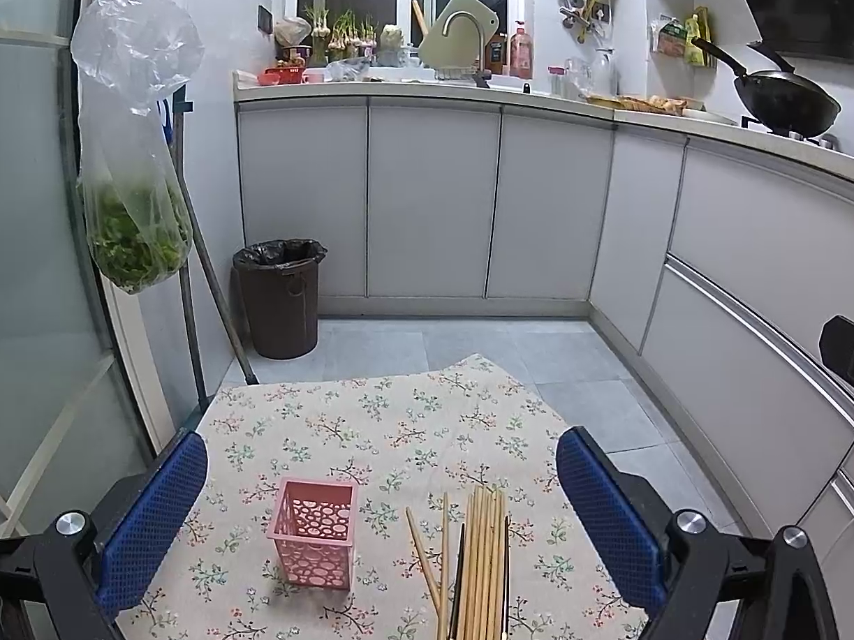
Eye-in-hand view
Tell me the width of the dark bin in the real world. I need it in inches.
9 inches
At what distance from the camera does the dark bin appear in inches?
44 inches
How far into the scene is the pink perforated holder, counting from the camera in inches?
17 inches
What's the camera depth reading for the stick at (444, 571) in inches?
16 inches
